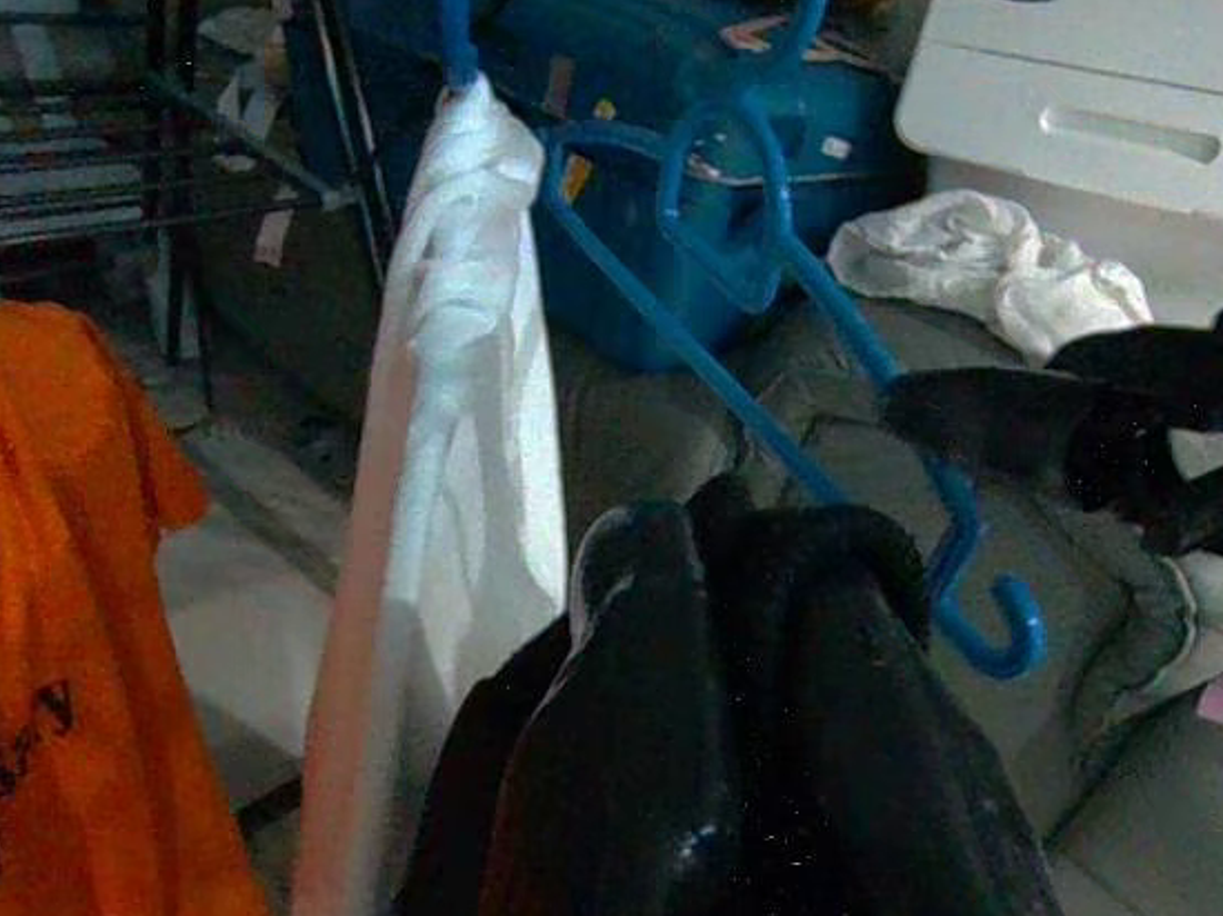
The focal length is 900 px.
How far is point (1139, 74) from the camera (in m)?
0.670
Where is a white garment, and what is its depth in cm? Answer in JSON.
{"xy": [959, 250], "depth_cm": 68.9}
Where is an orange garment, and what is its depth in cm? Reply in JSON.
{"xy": [50, 499], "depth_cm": 28.9}
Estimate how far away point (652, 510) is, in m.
0.085
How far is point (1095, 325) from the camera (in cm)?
65.2
